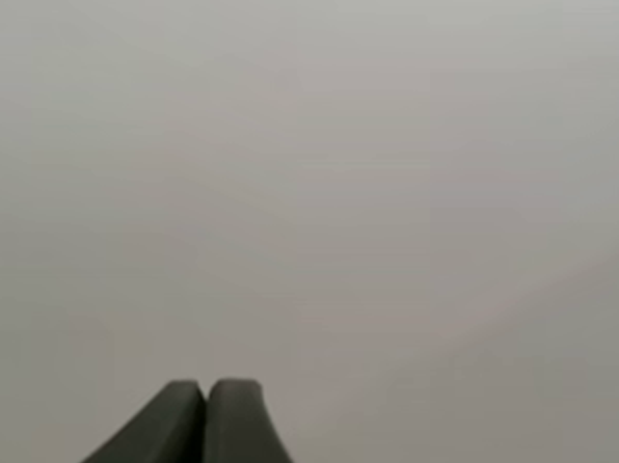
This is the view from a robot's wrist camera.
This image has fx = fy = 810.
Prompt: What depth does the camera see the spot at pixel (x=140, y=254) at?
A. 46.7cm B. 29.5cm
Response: A. 46.7cm

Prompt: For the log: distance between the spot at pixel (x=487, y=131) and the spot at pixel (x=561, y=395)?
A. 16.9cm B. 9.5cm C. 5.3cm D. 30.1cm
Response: A. 16.9cm

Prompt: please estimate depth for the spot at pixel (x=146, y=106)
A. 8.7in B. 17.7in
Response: B. 17.7in

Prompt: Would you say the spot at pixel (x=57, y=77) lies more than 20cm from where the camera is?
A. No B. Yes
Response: B. Yes

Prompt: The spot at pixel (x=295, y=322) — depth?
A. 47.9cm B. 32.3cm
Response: A. 47.9cm

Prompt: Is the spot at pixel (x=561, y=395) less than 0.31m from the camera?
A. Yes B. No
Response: B. No

